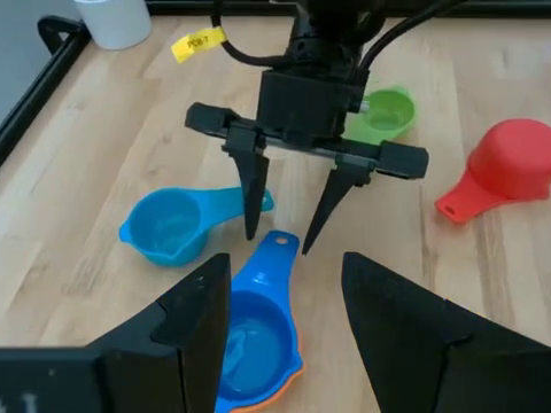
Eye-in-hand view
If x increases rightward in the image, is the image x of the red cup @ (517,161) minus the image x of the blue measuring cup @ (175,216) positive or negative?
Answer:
positive
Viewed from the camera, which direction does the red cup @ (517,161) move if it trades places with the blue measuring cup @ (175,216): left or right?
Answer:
left
